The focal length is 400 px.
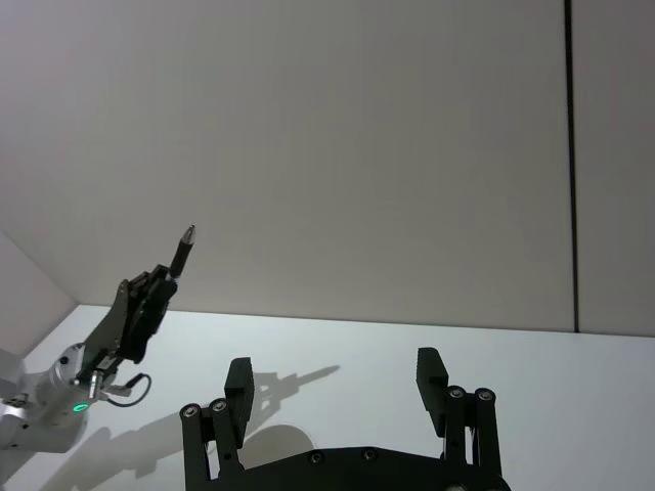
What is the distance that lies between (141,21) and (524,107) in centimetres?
34.7

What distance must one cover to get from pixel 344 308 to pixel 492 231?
0.821 ft

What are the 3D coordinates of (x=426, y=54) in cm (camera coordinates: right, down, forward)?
(7.6, -14.4, 30.1)

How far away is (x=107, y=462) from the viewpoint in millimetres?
565

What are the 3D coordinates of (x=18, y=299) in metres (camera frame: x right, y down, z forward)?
(-0.612, 0.107, 0.798)

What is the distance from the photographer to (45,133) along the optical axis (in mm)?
542

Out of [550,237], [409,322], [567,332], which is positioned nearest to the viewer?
[550,237]

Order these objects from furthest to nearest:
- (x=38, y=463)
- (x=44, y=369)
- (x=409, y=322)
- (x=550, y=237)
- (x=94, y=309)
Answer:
(x=94, y=309)
(x=44, y=369)
(x=38, y=463)
(x=409, y=322)
(x=550, y=237)

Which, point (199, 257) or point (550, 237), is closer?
point (550, 237)

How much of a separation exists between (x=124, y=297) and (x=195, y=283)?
29.8cm

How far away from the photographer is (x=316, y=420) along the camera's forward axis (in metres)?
0.48

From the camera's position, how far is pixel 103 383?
1.362 feet

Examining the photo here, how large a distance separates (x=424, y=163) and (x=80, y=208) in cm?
55.8

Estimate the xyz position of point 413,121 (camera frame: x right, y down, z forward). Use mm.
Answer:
(76, -106, 342)

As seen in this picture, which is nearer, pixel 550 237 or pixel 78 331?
pixel 550 237

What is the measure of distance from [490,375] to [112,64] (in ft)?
1.73

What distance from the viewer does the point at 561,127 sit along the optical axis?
29.9 cm

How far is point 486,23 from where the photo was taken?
0.894 feet

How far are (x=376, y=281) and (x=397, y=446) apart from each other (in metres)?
0.19

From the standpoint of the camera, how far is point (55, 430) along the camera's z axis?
1.386ft

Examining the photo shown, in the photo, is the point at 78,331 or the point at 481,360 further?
the point at 78,331

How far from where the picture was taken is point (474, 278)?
17.25 inches

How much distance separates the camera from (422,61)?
30.6 cm
